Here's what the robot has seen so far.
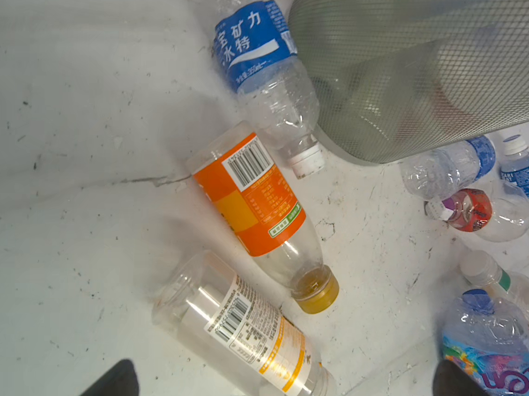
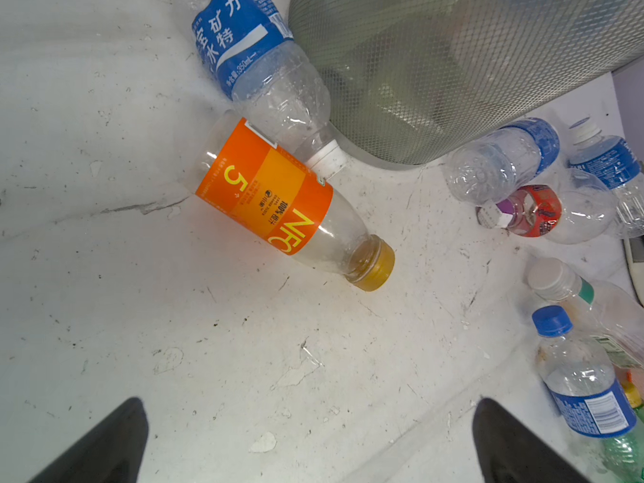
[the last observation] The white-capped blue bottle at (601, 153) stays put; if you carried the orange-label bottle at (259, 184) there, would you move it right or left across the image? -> right
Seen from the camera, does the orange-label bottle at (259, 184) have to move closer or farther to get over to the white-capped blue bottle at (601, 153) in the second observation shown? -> farther
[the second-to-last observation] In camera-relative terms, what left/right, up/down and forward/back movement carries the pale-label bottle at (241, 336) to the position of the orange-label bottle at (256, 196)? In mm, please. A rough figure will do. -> right: 8 millimeters, up: 86 millimeters, forward: 21 millimeters
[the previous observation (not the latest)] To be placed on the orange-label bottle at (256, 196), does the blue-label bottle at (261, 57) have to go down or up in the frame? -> down
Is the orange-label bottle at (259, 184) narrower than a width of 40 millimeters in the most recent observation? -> no
